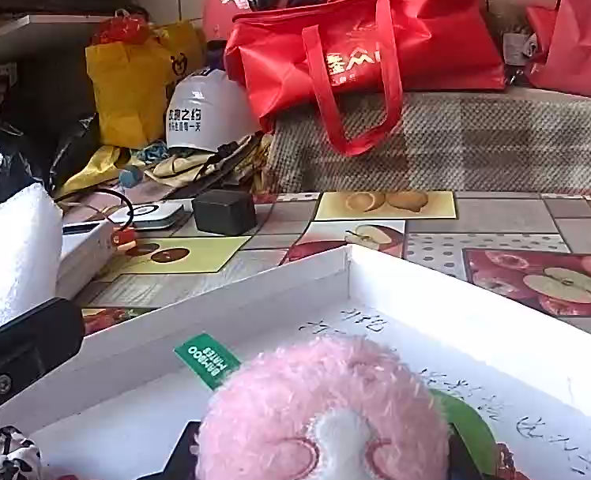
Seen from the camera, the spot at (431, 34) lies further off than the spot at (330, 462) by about 21 inches.
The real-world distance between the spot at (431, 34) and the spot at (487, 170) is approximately 8 inches.
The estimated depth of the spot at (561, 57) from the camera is 24 inches.
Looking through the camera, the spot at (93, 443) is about 9 inches away.
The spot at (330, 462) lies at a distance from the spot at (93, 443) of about 8 inches.
